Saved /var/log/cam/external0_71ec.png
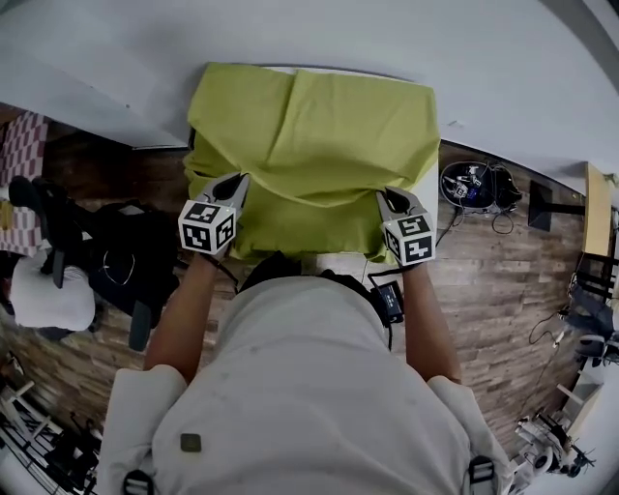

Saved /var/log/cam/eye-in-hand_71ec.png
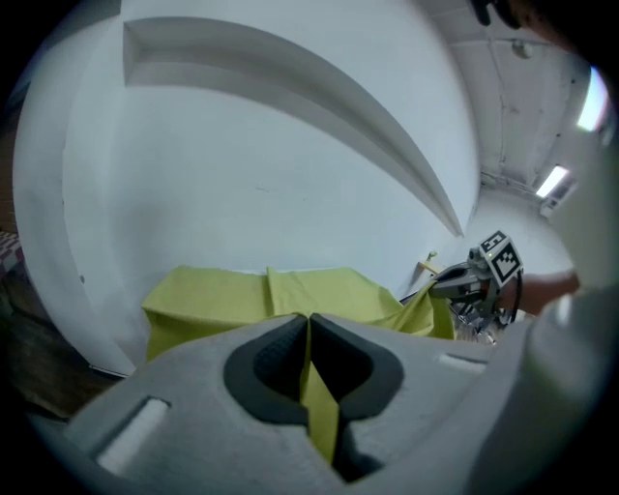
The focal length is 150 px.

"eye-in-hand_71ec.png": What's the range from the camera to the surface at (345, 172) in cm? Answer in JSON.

{"answer_cm": 61.7}

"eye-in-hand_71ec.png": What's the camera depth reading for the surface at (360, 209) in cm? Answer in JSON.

{"answer_cm": 74.9}

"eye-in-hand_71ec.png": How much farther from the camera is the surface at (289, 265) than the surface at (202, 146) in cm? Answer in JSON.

{"answer_cm": 34.0}

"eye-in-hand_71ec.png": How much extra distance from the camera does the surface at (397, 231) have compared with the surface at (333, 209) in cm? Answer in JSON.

{"answer_cm": 34.8}

